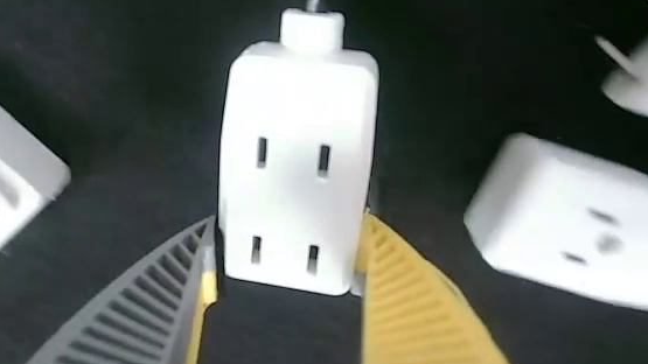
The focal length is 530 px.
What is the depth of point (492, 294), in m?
0.15
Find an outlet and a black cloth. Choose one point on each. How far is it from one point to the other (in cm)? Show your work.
Outlet: pixel (555, 218), depth ≈ 12.4 cm
Black cloth: pixel (98, 2), depth ≈ 12.9 cm
Gap across the image ≈ 11.9 cm
Depth gap = 12.9 - 12.4 = 0.5 cm
Straight-line distance = sqrt(gap across the image^2 + depth gap^2) = sqrt(11.9^2 + 0.5^2) = 11.9 cm
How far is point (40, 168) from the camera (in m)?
0.14
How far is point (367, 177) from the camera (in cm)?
10.9
